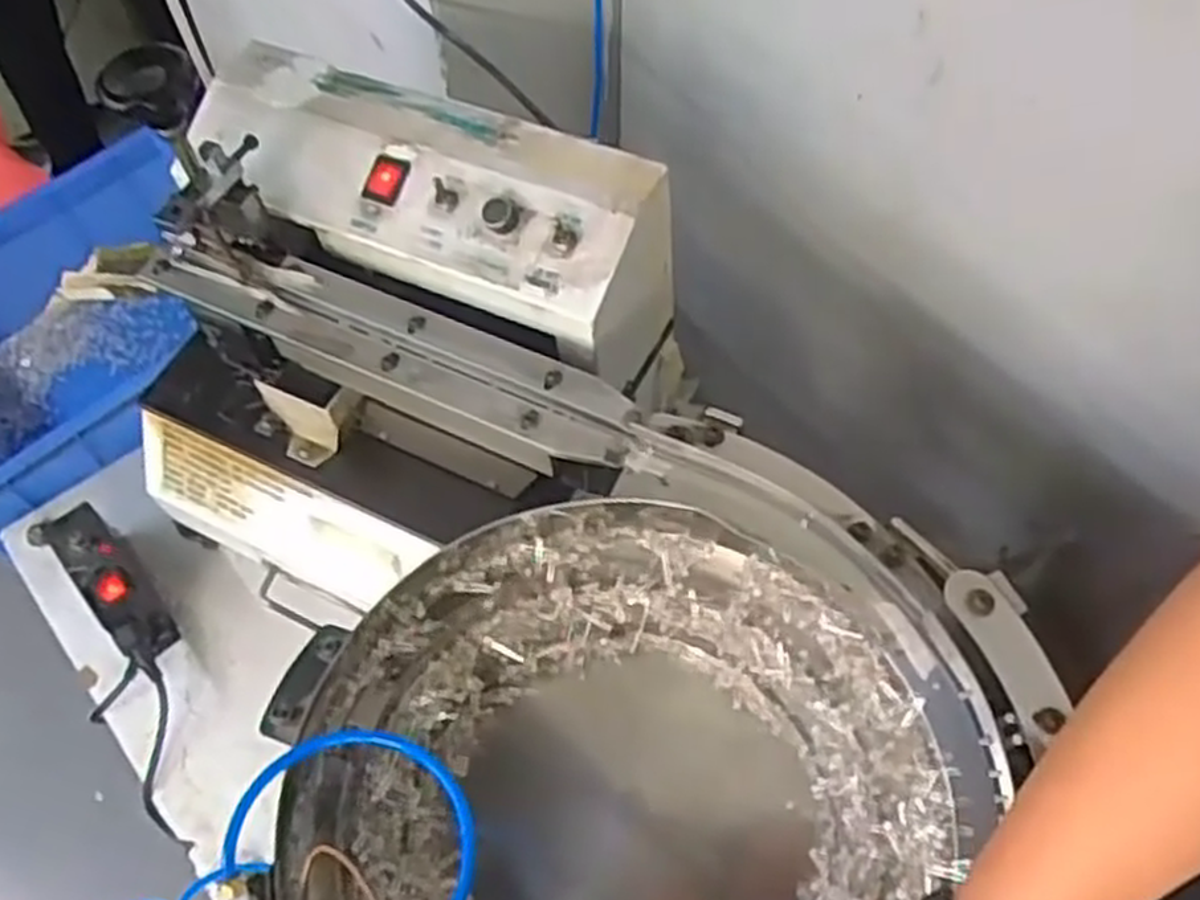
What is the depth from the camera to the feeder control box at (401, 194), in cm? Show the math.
Edge pixels: (207, 88), (672, 307)
Actual span parallel to the image plane: about 35.7 cm
Span in the image = sqrt((672 - 207)^2 + (307 - 88)^2) = 514 px
Focal length: about 1030 px
Depth = focal length * actual span / span in the image = 1030 * 35.7 / 514 = 71.5 cm
